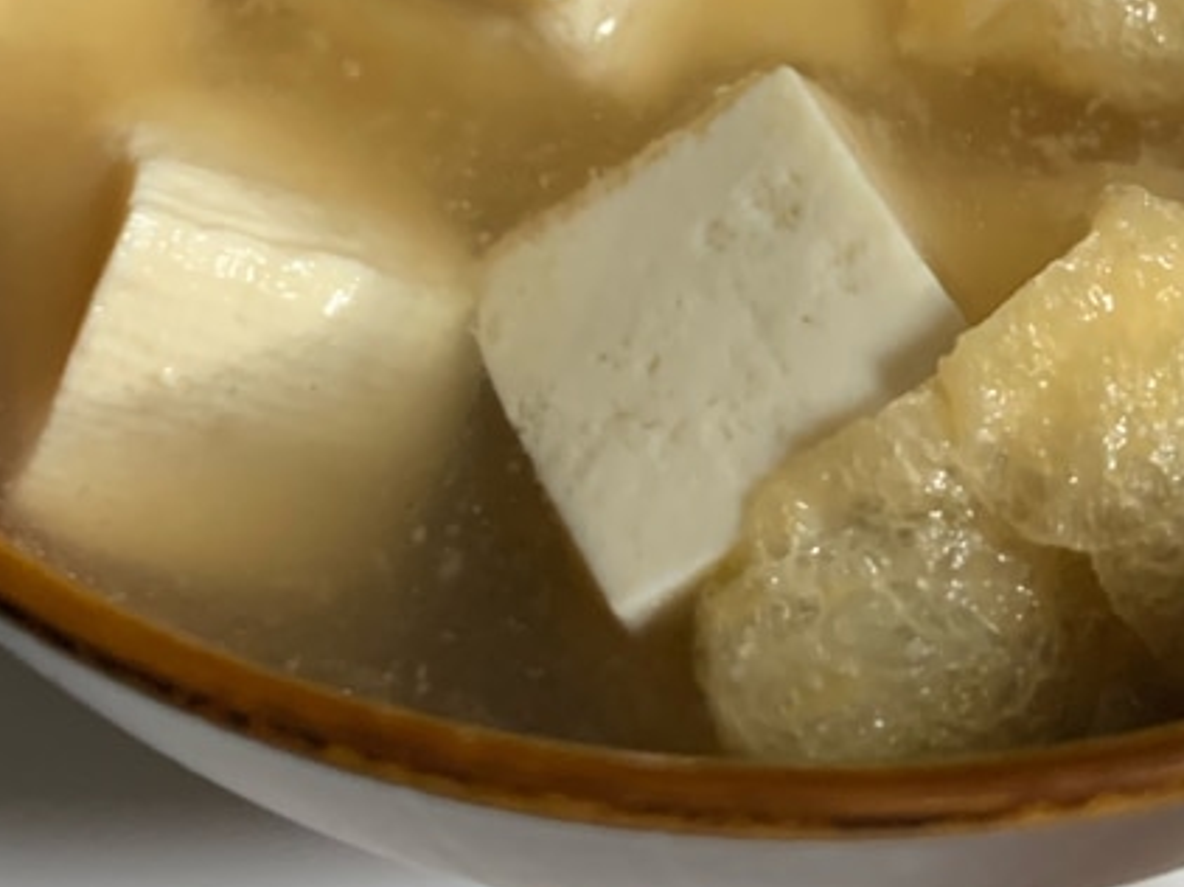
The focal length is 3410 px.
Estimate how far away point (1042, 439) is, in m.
0.161
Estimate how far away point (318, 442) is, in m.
0.178
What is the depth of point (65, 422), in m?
0.174
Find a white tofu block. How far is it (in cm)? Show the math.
Pixel: (702, 329)
Edge pixels: (562, 515), (848, 133)
Apparent size = √((848 − 562)² + (515 − 133)²) = 477 px
Real size ≈ 2.4 cm
Depth = focal length × real size ÷ apparent size = 3410 × 2.4 ÷ 477 = 17.2 cm
